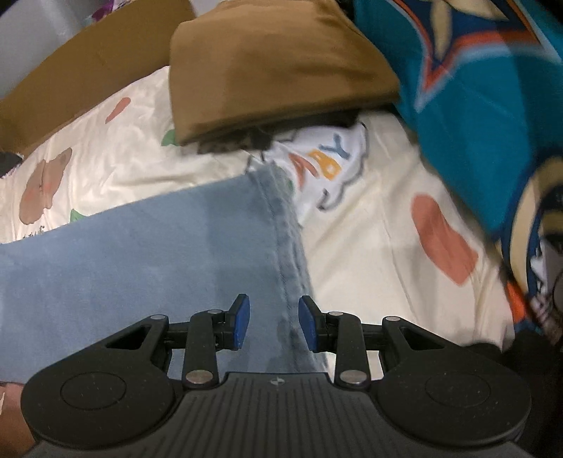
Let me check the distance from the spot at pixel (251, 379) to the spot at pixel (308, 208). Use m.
approx 0.225 m
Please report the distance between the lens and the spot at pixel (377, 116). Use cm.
Approximately 29.9 cm.
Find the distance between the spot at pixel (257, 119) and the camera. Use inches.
11.1 in.
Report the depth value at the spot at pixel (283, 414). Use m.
The depth is 0.049 m.
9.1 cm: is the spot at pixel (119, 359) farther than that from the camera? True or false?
False
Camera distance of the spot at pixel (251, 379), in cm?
Approximately 6.1 cm.
